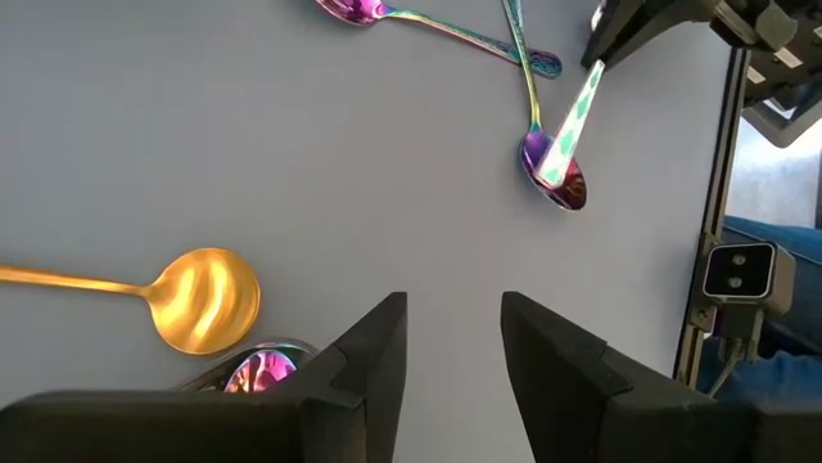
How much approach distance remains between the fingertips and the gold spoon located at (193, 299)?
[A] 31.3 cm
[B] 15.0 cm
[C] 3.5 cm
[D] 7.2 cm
[D]

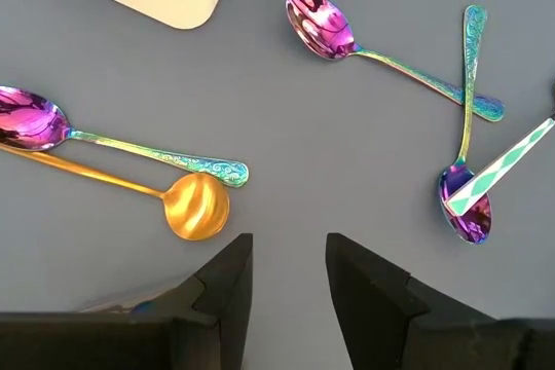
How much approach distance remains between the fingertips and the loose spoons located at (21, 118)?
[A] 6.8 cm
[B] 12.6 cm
[B]

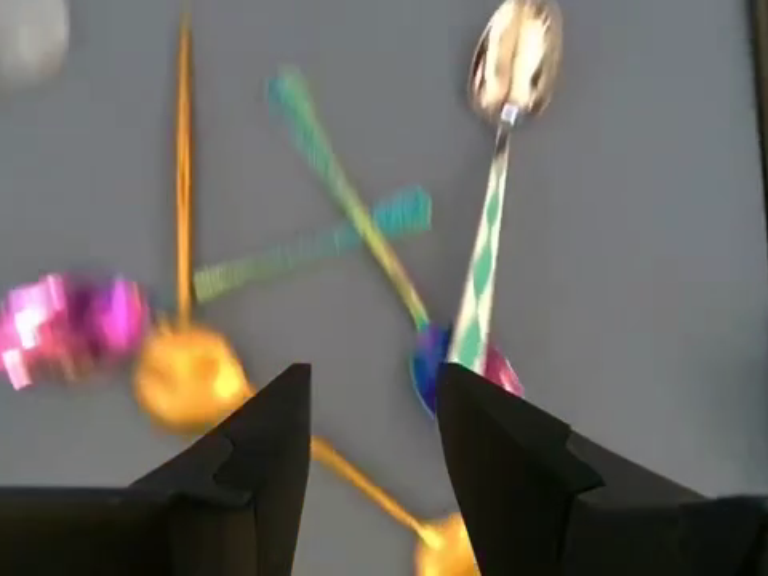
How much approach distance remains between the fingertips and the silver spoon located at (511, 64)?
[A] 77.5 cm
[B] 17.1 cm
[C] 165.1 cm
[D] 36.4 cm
[B]

